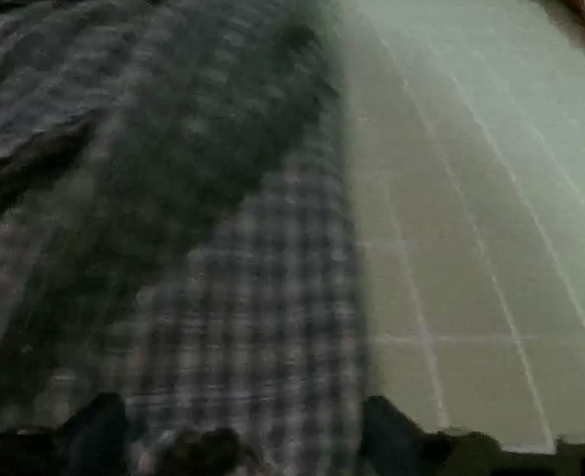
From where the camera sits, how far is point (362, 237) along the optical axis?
21.2cm

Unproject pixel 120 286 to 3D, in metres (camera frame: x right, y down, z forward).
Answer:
(-0.056, 0.016, 0.176)

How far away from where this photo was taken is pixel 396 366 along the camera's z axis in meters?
0.17

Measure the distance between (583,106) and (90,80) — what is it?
31.3cm

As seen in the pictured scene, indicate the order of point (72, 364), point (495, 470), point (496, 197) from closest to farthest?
point (495, 470), point (72, 364), point (496, 197)

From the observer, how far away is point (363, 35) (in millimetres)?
369

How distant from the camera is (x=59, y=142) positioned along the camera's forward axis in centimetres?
22.2

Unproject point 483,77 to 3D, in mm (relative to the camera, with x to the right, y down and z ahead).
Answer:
(127, -107, 344)

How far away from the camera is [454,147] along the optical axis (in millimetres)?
271

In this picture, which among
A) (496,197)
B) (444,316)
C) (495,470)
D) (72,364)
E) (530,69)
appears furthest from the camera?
(530,69)

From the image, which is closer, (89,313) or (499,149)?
(89,313)

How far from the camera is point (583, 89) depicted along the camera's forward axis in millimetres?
362

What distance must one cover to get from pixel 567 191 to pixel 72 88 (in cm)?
25.6

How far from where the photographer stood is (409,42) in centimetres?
37.1

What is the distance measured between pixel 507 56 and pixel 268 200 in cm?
26.9

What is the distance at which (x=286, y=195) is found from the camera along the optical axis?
21.9 cm

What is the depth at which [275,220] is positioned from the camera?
209 millimetres

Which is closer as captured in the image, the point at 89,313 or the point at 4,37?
the point at 89,313

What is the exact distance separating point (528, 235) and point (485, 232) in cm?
2.2

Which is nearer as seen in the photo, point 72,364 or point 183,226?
point 72,364

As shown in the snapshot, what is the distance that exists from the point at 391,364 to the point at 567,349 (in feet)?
0.23

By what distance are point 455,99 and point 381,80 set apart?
4.5 centimetres

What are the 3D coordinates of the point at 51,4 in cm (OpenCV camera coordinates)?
(-15.9, -16.2, 32.8)
